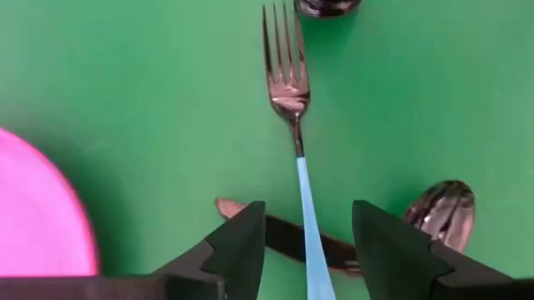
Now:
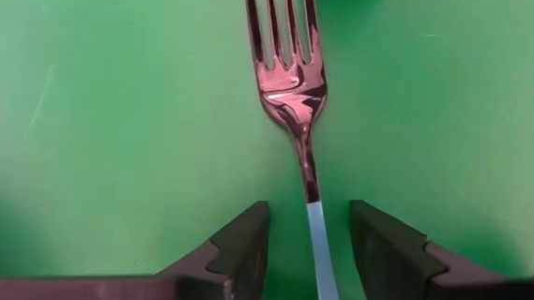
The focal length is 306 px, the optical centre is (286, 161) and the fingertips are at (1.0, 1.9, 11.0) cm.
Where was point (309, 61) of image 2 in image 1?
[299, 78]
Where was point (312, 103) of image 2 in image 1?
[302, 101]
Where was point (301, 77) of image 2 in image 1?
[295, 87]
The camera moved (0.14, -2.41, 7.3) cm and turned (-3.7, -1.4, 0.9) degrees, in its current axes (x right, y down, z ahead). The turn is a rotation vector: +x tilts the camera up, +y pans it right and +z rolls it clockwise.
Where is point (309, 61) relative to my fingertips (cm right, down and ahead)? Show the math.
Match in image 1: (299, 78)
Lens distortion: small
Corrected for the turn = (299, 78) rotated by (3.7, 1.4, -0.9) degrees = (305, 56)
Parallax in y = 56 - 61 = -5 px, too small to triangulate
Depth by eye ≈ 10.4 cm
Right of the camera = (x - centre x) · depth / focal length = (309 - 286) · 10.4 / 306 = 0.8 cm
Down from the camera = (y - centre y) · depth / focal length = (61 - 161) · 10.4 / 306 = -3.4 cm
Offset = (right, down, depth) - fingertips = (0.8, -3.4, 10.4) - (1.0, 1.9, 11.0) = (-0.2, -5.3, -0.6) cm
Between the fingers? no
